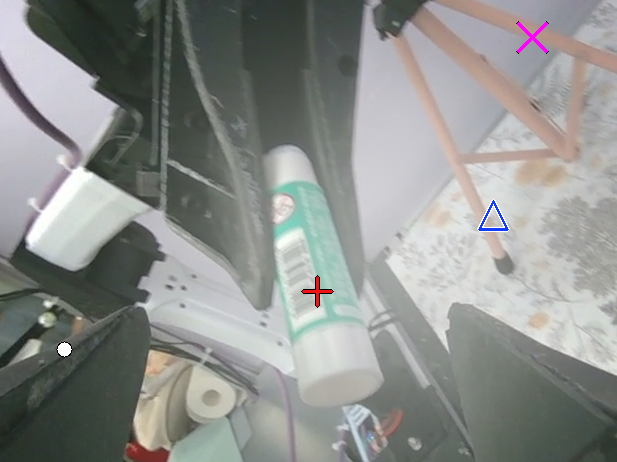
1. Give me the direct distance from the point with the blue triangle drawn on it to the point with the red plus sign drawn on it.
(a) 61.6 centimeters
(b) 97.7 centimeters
(a)
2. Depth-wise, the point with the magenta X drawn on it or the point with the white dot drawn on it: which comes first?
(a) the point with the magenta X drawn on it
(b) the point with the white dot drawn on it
(b)
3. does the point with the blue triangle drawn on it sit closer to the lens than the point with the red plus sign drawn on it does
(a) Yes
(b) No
(b)
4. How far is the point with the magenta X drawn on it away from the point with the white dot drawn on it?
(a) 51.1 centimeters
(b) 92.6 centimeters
(a)
